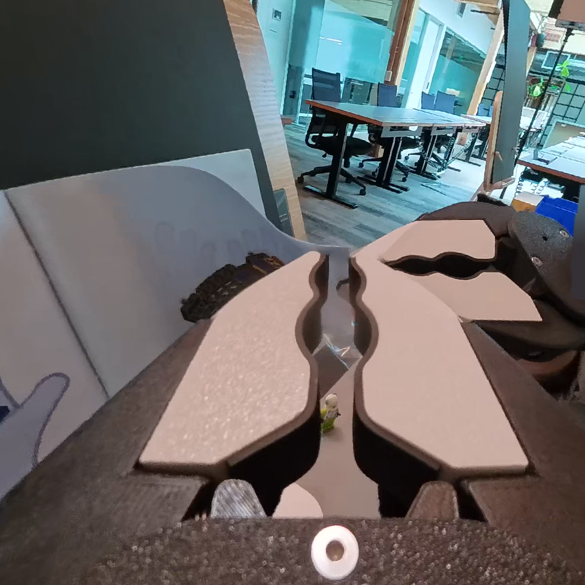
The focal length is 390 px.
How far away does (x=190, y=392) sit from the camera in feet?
0.257

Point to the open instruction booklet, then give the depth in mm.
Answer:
(89,273), 150 mm

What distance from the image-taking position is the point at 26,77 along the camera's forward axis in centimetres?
13.9

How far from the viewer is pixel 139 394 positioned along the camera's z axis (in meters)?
0.079

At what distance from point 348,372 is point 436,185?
488.1 cm

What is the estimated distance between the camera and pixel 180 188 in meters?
0.171

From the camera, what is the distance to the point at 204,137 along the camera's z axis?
208 mm

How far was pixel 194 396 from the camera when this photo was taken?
0.078 m

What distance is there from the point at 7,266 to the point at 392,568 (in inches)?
5.27

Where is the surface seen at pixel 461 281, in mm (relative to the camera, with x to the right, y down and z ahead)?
(77, -5, 164)

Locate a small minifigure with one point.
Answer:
[330,413]

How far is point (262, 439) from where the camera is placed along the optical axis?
0.068m

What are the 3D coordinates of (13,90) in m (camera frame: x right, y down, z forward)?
(-0.087, -0.065, 0.136)

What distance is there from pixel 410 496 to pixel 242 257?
0.116m

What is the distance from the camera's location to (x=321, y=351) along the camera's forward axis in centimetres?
50.7

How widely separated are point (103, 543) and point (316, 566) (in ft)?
0.097
